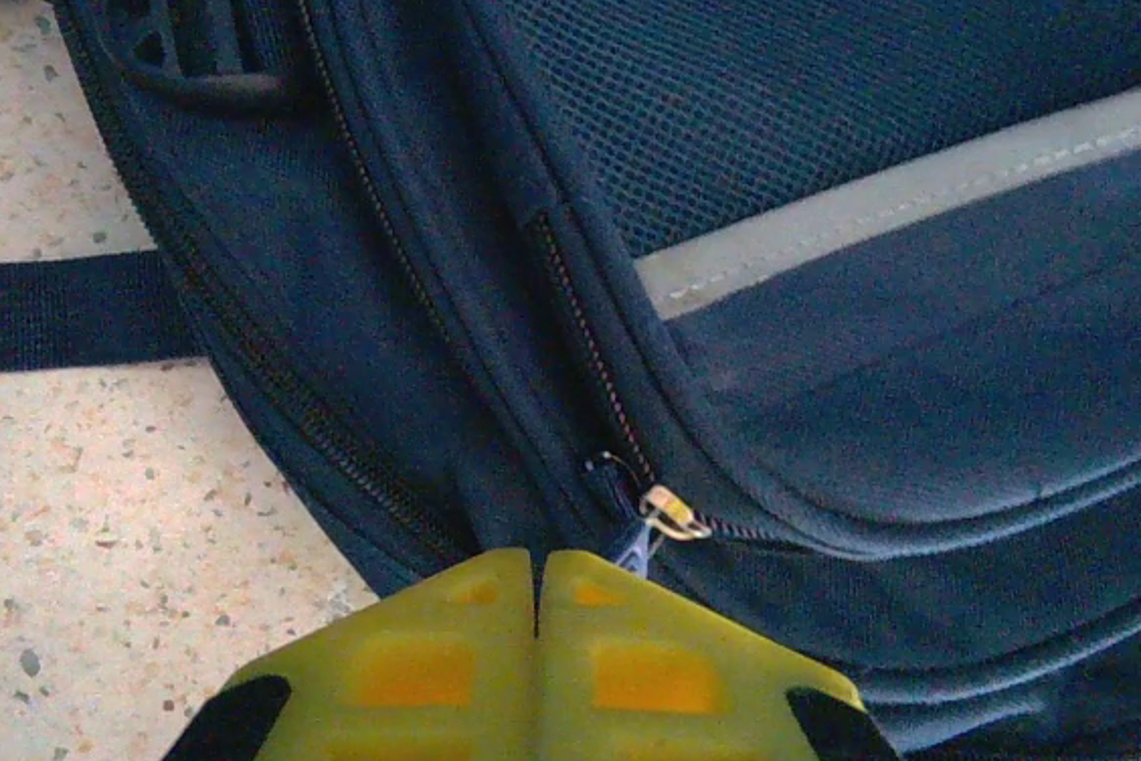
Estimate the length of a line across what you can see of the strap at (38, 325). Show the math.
Real span: about 2.3 cm
Edge pixels: (38, 368), (39, 262)
Span in the image = sqrt((39 - 38)^2 + (368 - 262)^2) = 106 px
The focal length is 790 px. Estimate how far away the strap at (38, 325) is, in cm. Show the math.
Distance from the camera = focal length * real span / span in the image = 790 * 2.3 / 106 = 17.1 cm
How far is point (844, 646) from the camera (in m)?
0.14
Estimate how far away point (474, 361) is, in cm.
12.0
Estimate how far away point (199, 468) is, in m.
0.18
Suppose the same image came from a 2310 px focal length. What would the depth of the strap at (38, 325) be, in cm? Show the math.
Distance from the camera = focal length * real span / span in the image = 2310 * 2.3 / 106 = 50.1 cm
